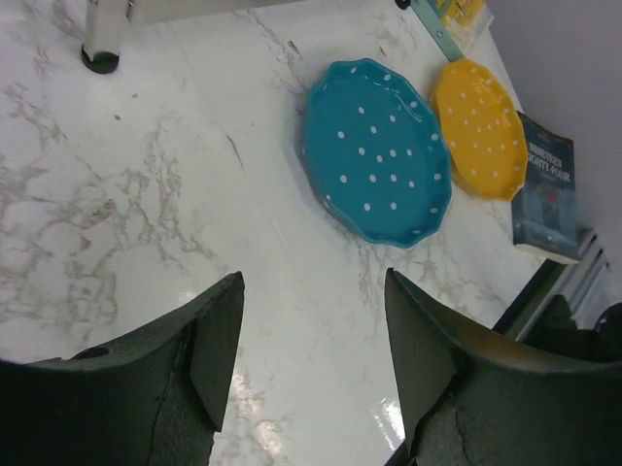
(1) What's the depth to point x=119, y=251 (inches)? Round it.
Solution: About 10 in
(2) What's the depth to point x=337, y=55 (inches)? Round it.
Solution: About 16 in
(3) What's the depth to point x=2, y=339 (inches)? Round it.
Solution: About 8 in
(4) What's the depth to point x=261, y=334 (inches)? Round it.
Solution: About 12 in
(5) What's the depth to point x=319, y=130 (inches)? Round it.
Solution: About 14 in
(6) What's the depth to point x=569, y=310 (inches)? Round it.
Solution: About 22 in
